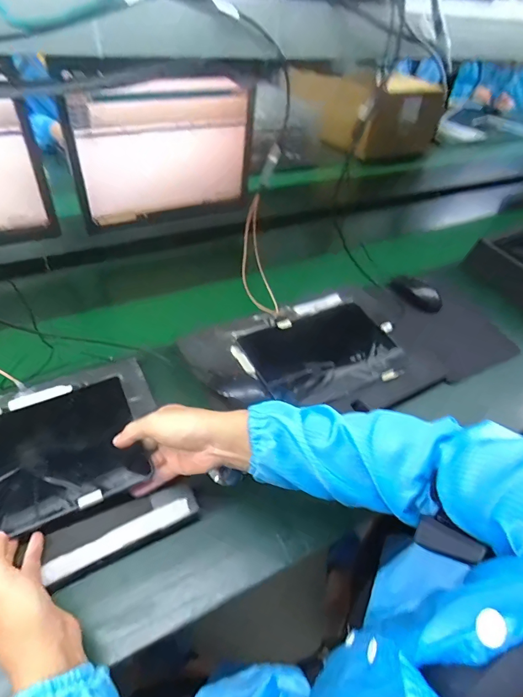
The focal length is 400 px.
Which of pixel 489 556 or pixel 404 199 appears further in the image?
pixel 404 199

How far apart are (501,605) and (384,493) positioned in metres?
0.16

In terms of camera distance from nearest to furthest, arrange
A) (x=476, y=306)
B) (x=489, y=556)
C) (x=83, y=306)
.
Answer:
(x=489, y=556)
(x=476, y=306)
(x=83, y=306)

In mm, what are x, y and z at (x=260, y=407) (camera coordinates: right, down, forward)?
(-1, 64, 438)

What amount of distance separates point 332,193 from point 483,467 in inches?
41.50

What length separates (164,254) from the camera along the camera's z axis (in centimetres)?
95.7

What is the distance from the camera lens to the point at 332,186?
1208 mm

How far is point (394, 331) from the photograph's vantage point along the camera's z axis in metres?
0.71

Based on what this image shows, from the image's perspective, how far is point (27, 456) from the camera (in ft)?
1.56

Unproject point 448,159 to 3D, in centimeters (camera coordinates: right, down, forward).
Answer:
(62.0, -62.7, 133.9)

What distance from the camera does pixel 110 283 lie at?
92.7cm

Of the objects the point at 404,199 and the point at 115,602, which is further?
the point at 404,199

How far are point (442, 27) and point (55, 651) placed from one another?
809mm

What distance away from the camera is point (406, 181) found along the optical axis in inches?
48.83

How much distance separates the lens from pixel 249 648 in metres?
0.93

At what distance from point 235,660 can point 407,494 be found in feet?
2.52

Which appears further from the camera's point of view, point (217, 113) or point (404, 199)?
point (404, 199)

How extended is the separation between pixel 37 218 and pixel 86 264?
0.449 ft

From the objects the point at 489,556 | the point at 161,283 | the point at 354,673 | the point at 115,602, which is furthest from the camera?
the point at 161,283

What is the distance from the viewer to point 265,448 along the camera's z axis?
0.42 metres

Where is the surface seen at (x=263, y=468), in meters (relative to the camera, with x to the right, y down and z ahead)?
(0.003, 0.125, 0.418)

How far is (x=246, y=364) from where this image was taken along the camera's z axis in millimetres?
631

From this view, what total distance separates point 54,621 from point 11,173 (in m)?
0.70
